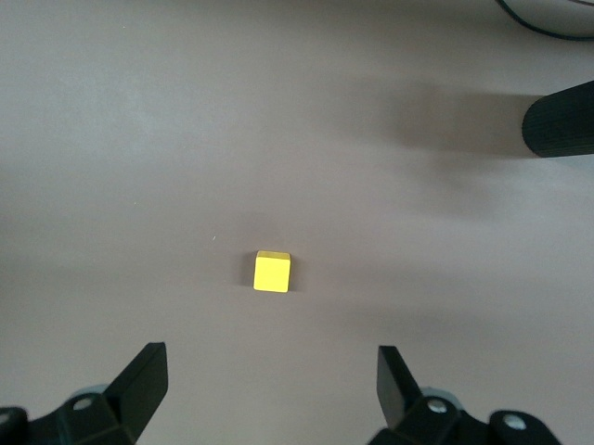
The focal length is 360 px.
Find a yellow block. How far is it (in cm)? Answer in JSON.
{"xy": [273, 264], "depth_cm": 51.8}
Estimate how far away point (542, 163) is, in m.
0.56
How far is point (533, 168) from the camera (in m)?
0.56
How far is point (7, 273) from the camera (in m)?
0.55
